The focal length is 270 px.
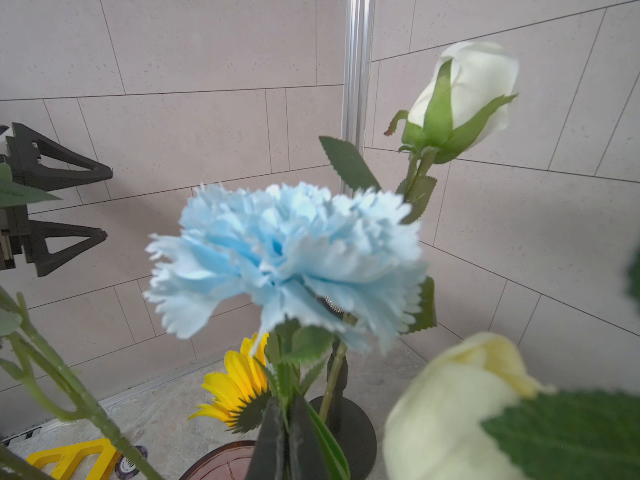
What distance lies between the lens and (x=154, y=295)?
7.5 centimetres

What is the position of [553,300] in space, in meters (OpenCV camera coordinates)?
(0.269, 0.067, 0.351)

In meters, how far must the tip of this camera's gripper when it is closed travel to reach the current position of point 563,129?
0.374

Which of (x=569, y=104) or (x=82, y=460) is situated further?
(x=82, y=460)

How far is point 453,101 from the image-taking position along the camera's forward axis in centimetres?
15.4

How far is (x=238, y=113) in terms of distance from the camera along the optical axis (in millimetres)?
447

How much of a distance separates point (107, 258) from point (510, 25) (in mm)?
612

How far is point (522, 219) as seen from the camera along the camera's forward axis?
1.180 feet

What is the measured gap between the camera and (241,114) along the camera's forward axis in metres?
0.450

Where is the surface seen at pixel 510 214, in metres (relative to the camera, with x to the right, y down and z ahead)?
(0.232, -0.029, 0.369)

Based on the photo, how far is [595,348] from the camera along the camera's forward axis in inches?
12.90

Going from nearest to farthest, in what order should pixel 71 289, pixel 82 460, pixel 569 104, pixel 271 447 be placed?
1. pixel 271 447
2. pixel 569 104
3. pixel 82 460
4. pixel 71 289

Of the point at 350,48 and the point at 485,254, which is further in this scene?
the point at 350,48

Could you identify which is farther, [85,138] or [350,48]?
[350,48]

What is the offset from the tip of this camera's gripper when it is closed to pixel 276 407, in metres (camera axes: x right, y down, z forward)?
(-0.002, -0.007, -0.013)

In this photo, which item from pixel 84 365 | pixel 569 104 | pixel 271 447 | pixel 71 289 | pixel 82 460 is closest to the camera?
pixel 271 447

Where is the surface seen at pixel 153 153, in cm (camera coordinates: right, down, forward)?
(-26.3, -12.6, 39.7)

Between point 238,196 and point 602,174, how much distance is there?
1.196ft

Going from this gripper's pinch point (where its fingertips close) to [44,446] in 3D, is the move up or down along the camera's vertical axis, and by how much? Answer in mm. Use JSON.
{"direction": "down", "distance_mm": 239}

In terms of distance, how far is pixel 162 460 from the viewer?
0.341 metres

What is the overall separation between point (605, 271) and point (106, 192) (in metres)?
0.625

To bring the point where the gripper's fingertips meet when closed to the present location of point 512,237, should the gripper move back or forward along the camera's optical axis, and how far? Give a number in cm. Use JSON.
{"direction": "forward", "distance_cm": 28.1}

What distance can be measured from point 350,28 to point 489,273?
0.432m

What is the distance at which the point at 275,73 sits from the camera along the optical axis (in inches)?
18.06

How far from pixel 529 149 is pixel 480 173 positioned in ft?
0.183

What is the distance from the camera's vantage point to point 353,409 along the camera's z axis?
16.01 inches

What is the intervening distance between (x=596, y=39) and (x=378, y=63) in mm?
278
